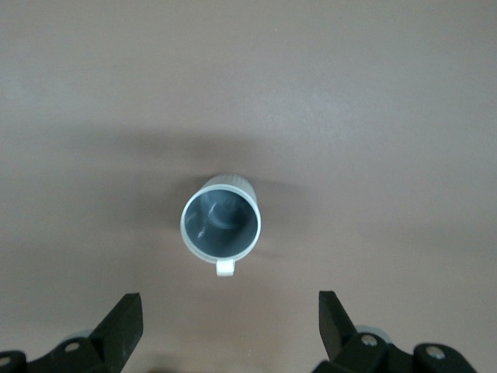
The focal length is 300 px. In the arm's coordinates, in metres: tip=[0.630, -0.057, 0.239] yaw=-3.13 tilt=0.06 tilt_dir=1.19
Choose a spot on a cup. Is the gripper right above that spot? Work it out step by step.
Cup: at (220, 225)
Going straight down, the gripper lands at: (245, 201)
Gap right in the image ≈ -0.034 m
Gap up in the image ≈ -0.034 m
Image right, in the arm's axes = (cos(yaw), sin(yaw)) = (cos(-3.13), sin(-3.13)) = (-1.000, -0.012)
Image up, in the arm's axes = (-sin(yaw), cos(yaw)) = (0.012, -1.000)
Move = gap right * image right + gap up * image up = -0.034 * (-1.000, -0.012) + (-0.034) * (0.012, -1.000) = (0.034, 0.034) m
New position = tip + move = (0.630, -0.057) + (0.034, 0.034) = (0.664, -0.023) m
Distance to move = sqrt(0.034^2 + 0.034^2) = 0.048 m
Lined up (within 0.02 m)? 0.048 >= 0.02, so no
